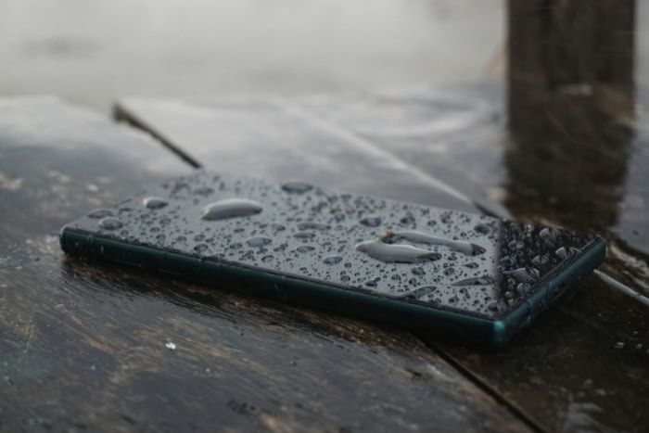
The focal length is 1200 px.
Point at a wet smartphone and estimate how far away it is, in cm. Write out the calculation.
Pixel: (342, 253)
Endpoints: (64, 227), (598, 264)
Apparent span = sqrt((598 - 64)^2 + (264 - 227)^2) = 535 px
Actual span: about 15.3 cm
Distance = focal length * actual span / apparent span = 1200 * 15.3 / 535 = 34.3 cm
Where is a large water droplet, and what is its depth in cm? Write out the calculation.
Pixel: (438, 241)
Endpoints: (392, 234), (484, 250)
Apparent span = sqrt((484 - 392)^2 + (250 - 234)^2) = 93 px
Actual span: about 2.7 cm
Distance = focal length * actual span / apparent span = 1200 * 2.7 / 93 = 34.8 cm
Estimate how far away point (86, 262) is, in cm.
36.2
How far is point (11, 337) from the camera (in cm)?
31.9
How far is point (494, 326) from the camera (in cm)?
30.2
